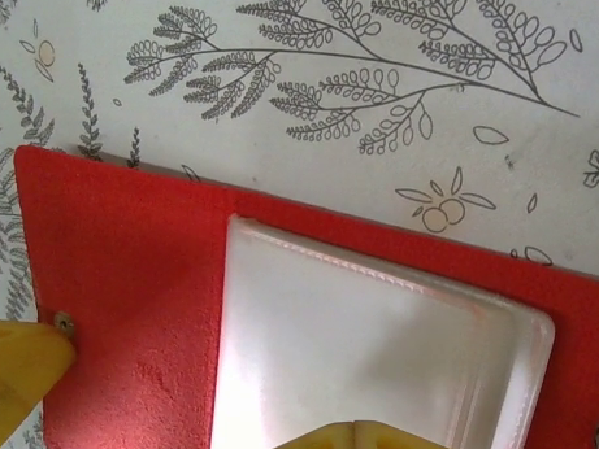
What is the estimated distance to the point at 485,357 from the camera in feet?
0.29

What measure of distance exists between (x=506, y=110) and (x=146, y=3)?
95mm

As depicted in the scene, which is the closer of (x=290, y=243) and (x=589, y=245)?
(x=589, y=245)

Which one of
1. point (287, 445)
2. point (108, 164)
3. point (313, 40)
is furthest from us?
point (108, 164)

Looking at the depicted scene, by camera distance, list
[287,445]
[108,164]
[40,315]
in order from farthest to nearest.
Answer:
[40,315], [108,164], [287,445]

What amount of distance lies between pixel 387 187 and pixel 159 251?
67 millimetres

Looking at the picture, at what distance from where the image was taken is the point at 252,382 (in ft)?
0.40

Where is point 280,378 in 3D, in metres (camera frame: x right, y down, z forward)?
(-0.004, 0.036, 0.117)

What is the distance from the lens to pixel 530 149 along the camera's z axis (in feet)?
0.28

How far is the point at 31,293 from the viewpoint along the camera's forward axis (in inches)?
7.21

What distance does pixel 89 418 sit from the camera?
17.0 cm

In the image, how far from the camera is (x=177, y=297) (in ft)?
0.45

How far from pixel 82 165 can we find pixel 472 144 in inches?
4.31

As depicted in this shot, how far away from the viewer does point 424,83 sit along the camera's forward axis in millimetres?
96

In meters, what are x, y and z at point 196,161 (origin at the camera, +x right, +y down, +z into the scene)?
(-0.025, -0.016, 0.132)

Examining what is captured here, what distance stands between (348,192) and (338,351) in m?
0.03

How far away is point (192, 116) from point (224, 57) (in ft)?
0.06

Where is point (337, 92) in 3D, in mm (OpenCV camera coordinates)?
(8, -27, 107)

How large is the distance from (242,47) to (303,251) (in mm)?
49

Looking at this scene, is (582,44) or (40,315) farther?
(40,315)

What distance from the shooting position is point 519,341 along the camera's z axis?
8.5cm

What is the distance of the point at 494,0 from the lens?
3.45 inches

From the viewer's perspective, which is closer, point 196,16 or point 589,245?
point 589,245
